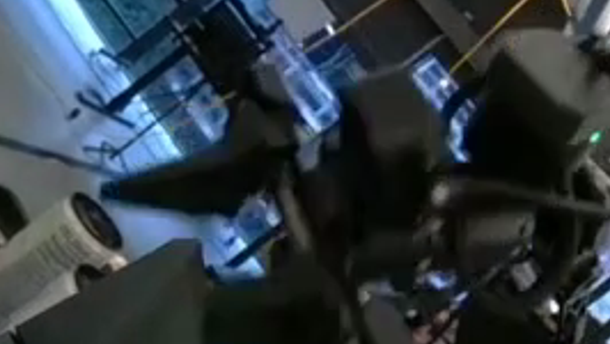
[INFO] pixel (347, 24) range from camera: 449.6 cm
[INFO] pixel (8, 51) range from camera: 395.8 cm
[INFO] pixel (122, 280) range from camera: 9.0 cm
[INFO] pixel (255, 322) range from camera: 28.9 cm
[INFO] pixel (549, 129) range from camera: 33.0 cm
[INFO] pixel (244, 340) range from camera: 29.1 cm
